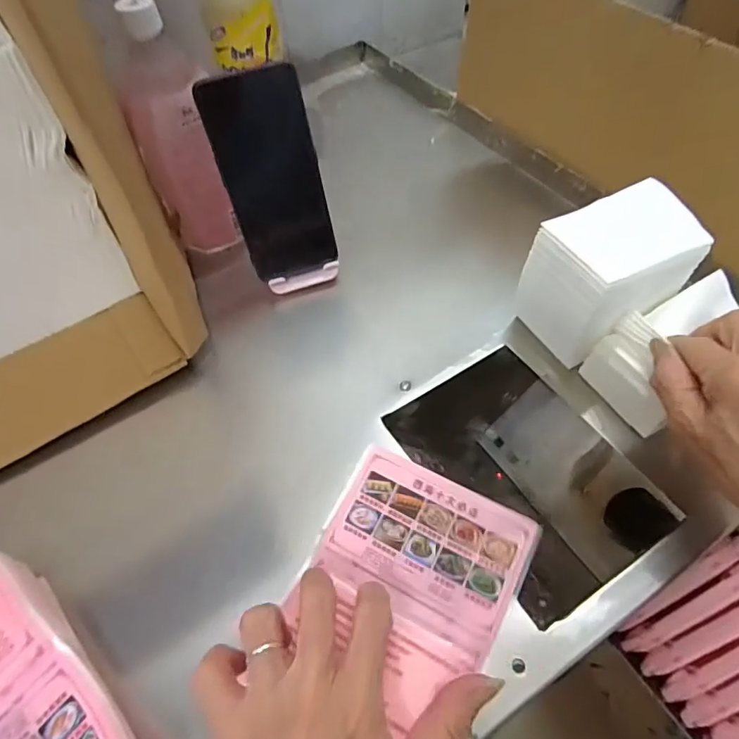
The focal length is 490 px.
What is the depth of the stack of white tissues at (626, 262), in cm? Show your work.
Opposite edges: (522, 322), (683, 203)
Real span parallel to the image plane ≈ 15.3 cm
Span in pixels = √((683 − 522)² + (322 − 203)²) = 200 px
Depth = focal length × real span / span in pixels = 490 × 15.3 / 200 = 37.5 cm
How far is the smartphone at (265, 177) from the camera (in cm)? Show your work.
Opposite edges: (243, 70), (298, 290)
Real span parallel to the image plane ≈ 18.8 cm
Span in pixels = √((298 − 243)² + (290 − 70)²) = 227 px
Depth = focal length × real span / span in pixels = 490 × 18.8 / 227 = 40.6 cm
